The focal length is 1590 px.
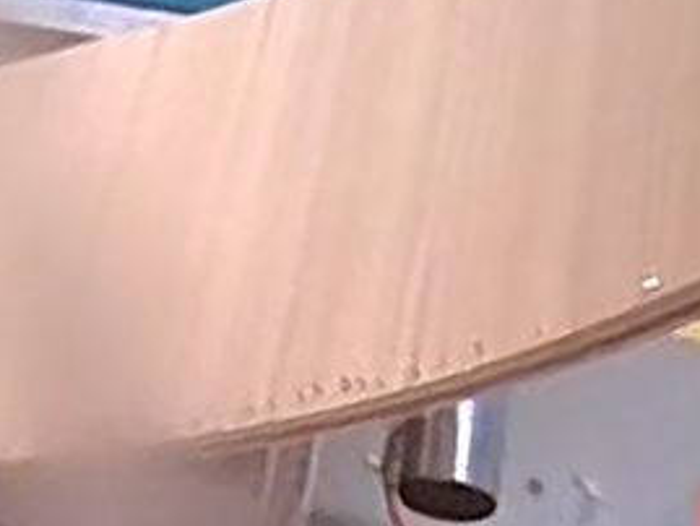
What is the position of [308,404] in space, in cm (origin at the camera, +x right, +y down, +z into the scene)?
(-1.2, 4.1, 47.0)

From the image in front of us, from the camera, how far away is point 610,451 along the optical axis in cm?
156.8

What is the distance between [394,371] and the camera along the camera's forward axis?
0.452 metres

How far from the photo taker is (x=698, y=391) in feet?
5.378

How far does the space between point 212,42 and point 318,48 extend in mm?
56

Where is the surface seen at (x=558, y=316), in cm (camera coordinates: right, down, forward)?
(5.3, 1.3, 41.1)

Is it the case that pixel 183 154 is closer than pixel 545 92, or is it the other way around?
pixel 545 92

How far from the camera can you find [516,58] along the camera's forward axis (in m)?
0.477

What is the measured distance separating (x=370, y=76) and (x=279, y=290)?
8.3 centimetres

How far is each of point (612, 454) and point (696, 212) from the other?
3.980 feet

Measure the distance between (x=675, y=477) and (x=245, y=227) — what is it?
111.5 centimetres

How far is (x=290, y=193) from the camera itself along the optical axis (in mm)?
536

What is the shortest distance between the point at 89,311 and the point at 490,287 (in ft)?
0.608

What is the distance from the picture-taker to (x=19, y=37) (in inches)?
25.51

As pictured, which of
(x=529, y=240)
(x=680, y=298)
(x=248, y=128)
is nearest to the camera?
(x=680, y=298)

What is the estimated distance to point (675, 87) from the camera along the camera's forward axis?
0.409 m

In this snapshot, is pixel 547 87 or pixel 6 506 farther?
pixel 6 506

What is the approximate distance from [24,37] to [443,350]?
28.6cm

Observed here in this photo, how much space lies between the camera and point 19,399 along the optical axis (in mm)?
555

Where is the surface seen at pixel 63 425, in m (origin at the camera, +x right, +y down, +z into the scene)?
(-0.096, 0.054, 0.534)

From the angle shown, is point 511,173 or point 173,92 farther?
point 173,92

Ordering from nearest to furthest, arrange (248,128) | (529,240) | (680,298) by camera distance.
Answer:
1. (680,298)
2. (529,240)
3. (248,128)

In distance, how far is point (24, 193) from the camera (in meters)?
0.616
